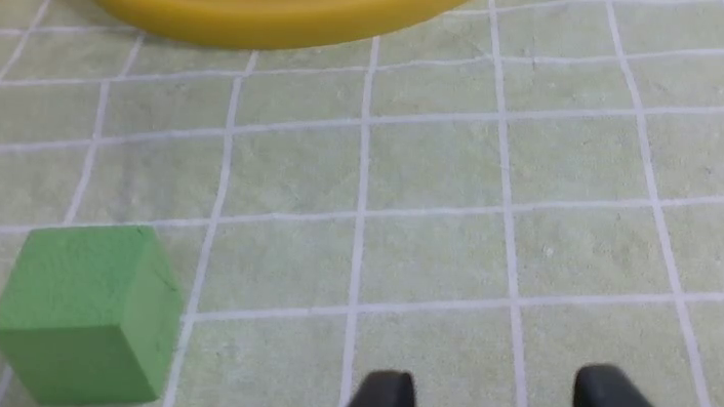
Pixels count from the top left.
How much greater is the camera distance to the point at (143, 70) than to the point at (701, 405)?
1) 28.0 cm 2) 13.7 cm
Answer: 2
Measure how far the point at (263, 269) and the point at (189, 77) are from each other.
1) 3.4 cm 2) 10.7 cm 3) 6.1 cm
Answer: 2
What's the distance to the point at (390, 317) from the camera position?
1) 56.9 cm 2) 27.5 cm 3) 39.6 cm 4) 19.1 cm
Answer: 2
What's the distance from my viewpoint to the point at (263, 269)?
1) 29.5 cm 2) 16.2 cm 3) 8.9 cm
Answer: 1
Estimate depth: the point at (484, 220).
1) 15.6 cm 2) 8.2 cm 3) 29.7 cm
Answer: 3
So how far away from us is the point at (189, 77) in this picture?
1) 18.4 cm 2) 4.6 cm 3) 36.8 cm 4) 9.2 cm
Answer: 3
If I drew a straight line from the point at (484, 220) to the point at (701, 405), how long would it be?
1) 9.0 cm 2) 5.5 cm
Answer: 1
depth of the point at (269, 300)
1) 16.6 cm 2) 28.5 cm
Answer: 2
